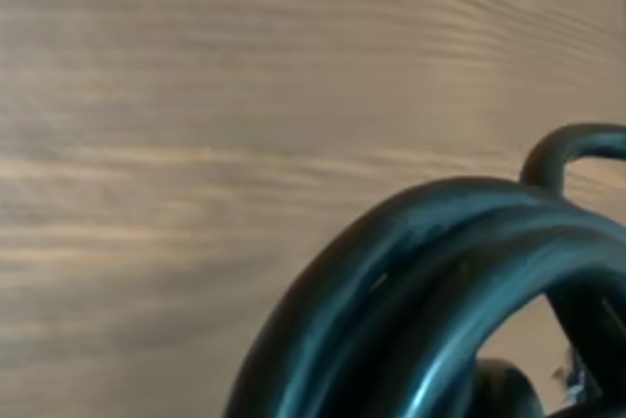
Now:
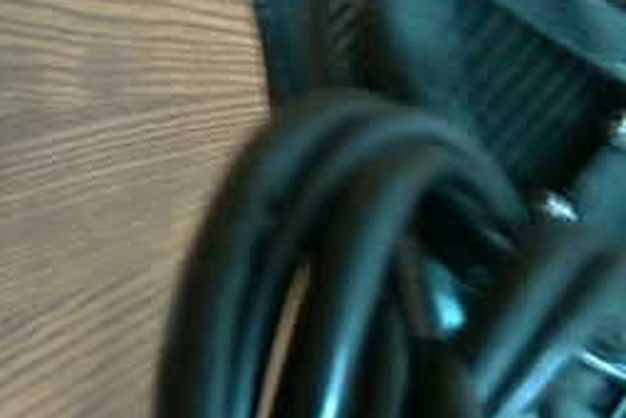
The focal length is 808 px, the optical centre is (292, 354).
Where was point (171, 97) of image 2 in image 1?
hidden
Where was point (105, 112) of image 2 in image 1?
hidden
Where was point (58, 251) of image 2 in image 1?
hidden
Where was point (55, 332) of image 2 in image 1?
out of view
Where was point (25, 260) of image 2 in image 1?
out of view
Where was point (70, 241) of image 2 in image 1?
hidden
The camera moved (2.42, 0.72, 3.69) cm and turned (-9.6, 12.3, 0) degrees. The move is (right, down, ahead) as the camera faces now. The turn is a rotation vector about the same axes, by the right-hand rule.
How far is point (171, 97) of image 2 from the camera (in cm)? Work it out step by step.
Same point in image 1: hidden, so can't triangulate
Estimated depth ≈ 45.9 cm
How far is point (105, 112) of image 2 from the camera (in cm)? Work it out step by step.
Same point in image 1: hidden, so can't triangulate
Estimated depth ≈ 41.3 cm
